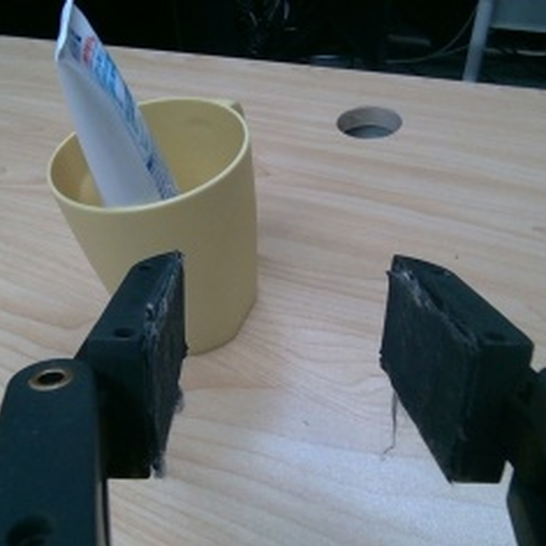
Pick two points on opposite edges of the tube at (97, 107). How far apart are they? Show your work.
Physical size ≈ 6.1 cm
Opposite edges: (61, 31), (143, 202)
Size in pixels = √((143 - 61)² + (202 - 31)²) = 190 px
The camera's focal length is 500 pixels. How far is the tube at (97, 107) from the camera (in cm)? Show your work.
Distance = focal length · physical size / size in pixels = 500 · 6.1 / 190 = 16.1 cm
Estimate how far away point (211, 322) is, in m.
0.24
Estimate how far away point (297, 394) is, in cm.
23.5
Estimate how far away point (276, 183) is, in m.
0.35
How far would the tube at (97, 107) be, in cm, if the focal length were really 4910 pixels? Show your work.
Distance = focal length · physical size / size in pixels = 4910 · 6.1 / 190 = 157.6 cm
